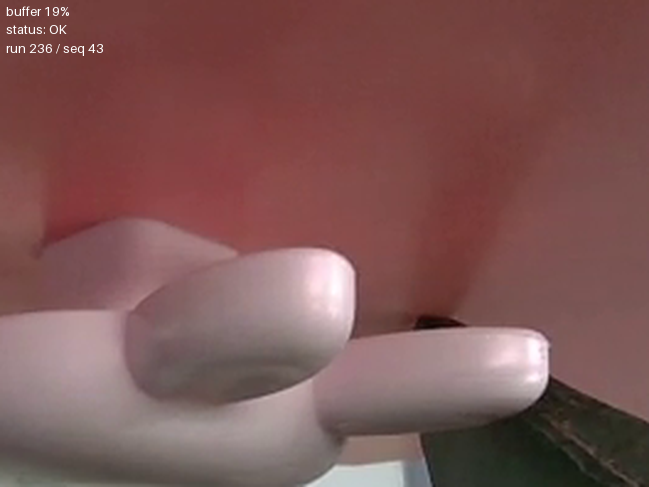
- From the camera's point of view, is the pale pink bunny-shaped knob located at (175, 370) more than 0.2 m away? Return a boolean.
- false
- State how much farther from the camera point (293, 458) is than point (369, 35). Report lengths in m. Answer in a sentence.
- Relative to the camera, point (293, 458) is deeper than point (369, 35) by 0.024 m.
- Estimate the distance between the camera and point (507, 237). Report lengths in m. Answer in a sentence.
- The estimated depth of point (507, 237) from the camera is 0.119 m.
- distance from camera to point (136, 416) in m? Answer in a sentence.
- Measured from the camera, point (136, 416) is 0.101 m away.
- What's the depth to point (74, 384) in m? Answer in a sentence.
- Point (74, 384) sits 0.099 m from the camera.
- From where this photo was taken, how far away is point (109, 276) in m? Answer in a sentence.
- The estimated depth of point (109, 276) from the camera is 0.113 m.
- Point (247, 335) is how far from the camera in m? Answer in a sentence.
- The scene depth at point (247, 335) is 0.092 m.
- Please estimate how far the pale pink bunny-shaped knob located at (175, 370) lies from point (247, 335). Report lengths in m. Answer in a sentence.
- The distance of the pale pink bunny-shaped knob located at (175, 370) from point (247, 335) is about 0.010 m.
